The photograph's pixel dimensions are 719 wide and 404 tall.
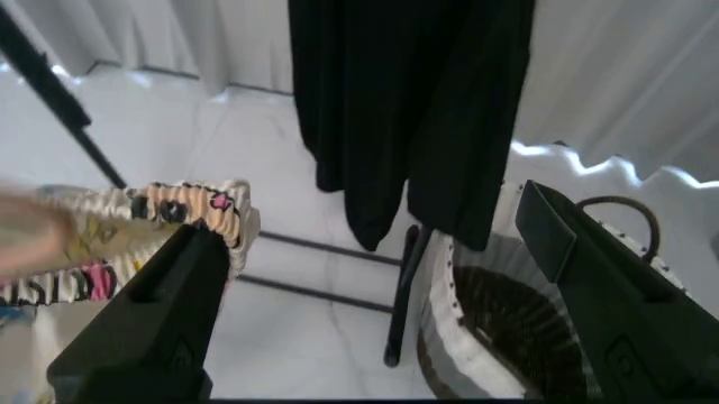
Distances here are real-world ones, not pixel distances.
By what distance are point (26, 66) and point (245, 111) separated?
0.823m

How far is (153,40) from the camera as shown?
1313mm

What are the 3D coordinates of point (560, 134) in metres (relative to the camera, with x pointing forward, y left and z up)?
(1.220, -0.687, 0.228)

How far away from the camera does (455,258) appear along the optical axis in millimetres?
878

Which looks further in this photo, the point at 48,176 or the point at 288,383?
the point at 48,176

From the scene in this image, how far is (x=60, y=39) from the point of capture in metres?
1.314

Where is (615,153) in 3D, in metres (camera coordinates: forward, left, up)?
(1.205, -0.866, 0.162)

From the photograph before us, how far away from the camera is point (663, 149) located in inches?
45.23

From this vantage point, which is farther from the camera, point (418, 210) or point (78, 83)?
point (78, 83)

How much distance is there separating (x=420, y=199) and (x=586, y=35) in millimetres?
889

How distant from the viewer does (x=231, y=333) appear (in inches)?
37.21

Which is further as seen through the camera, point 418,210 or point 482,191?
point 418,210

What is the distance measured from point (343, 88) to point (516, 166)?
96.1 cm

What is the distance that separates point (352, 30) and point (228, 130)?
102.2 centimetres

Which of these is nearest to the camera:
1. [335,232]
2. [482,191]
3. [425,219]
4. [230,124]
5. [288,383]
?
[482,191]

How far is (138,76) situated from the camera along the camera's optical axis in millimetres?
1446

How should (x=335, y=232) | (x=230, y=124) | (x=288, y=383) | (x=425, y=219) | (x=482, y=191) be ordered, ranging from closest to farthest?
1. (x=482, y=191)
2. (x=425, y=219)
3. (x=288, y=383)
4. (x=335, y=232)
5. (x=230, y=124)

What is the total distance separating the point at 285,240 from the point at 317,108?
0.544 meters

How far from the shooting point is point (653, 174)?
1.249 m

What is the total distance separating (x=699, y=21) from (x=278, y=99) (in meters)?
1.253

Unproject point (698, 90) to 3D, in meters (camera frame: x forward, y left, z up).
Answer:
(0.960, -0.914, 0.297)

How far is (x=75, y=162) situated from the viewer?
120.1cm

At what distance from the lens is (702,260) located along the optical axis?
1131 mm
